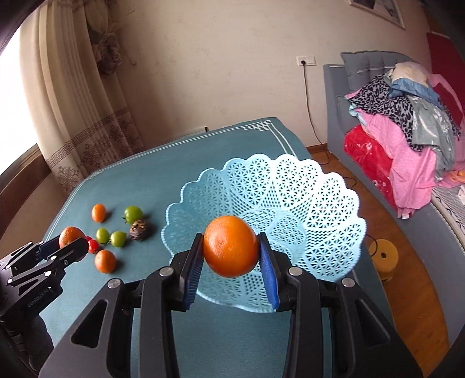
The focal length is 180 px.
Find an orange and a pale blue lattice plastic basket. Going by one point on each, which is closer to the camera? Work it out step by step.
Orange: at (231, 252), depth ≈ 9.8 cm
Pale blue lattice plastic basket: at (305, 209), depth ≈ 22.6 cm
Depths: 9.8 < 22.6
Closer: orange
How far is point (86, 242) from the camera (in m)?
0.136
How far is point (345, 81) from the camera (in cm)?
108.2
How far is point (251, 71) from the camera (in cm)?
117.9
